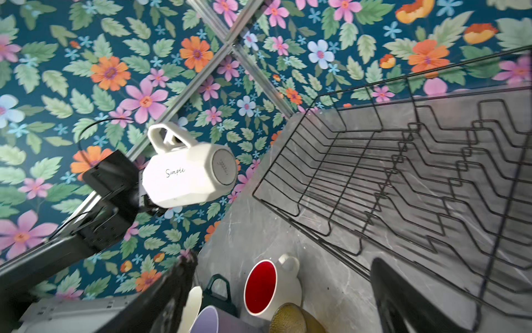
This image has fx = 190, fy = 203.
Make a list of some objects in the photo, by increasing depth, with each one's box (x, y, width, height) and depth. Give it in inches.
1. black wire dish rack: [253, 72, 279, 260]; 12.3 in
2. dark green mug: [200, 274, 39, 43]; 15.8 in

